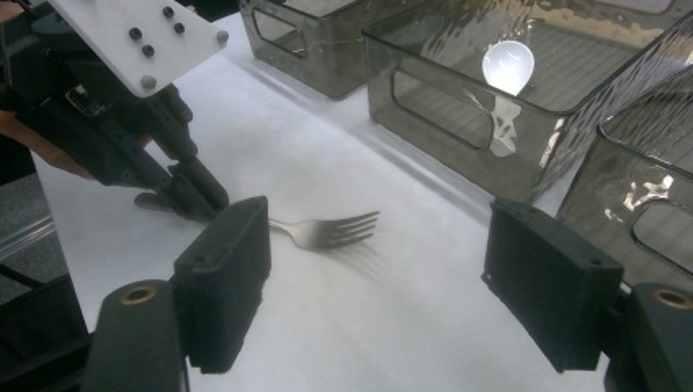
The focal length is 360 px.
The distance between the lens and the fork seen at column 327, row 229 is 9.2 in.
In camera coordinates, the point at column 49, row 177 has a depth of 11.7 in.
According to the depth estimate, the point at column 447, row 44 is 12.9 in from the camera.
